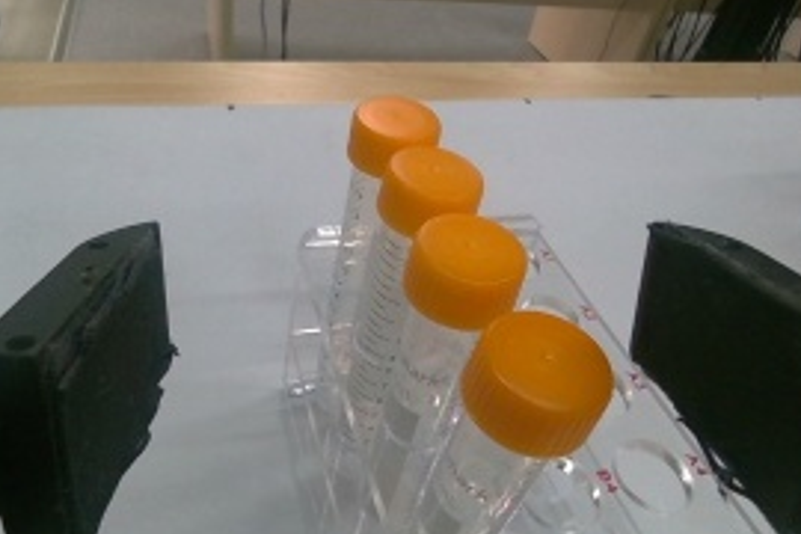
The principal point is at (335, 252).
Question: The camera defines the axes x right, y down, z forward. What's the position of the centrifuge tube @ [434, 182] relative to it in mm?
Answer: (20, -14, 129)

